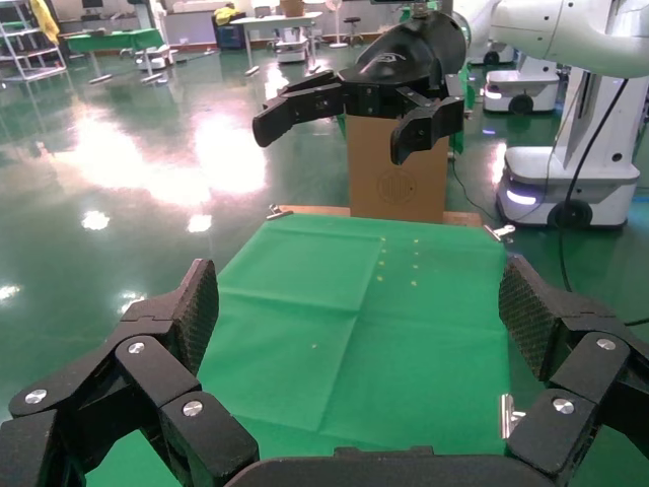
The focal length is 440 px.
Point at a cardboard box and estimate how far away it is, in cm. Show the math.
Location: (395, 192)
Opposite edges: (349, 166), (447, 173)
Span in the image = sqrt((447 - 349)**2 + (173 - 166)**2) = 98 px
Physical span ~ 39.5 cm
Distance from the camera = focal length * physical span / span in the image = 440 * 39.5 / 98 = 177.3 cm
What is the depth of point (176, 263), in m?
2.374
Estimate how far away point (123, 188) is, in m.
3.159
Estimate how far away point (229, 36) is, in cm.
710.2
